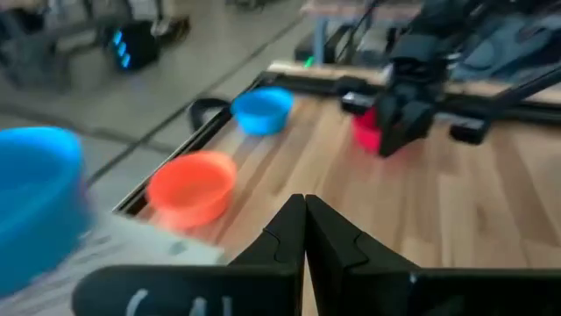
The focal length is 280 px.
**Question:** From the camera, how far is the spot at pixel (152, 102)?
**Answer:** Approx. 2.66 m

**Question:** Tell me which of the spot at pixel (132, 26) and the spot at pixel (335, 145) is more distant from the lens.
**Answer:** The spot at pixel (132, 26)

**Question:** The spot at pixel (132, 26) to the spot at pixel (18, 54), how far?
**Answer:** Approx. 1.10 m

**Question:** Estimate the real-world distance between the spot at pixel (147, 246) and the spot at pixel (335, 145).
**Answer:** Approx. 0.39 m

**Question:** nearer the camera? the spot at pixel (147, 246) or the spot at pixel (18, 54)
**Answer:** The spot at pixel (147, 246)

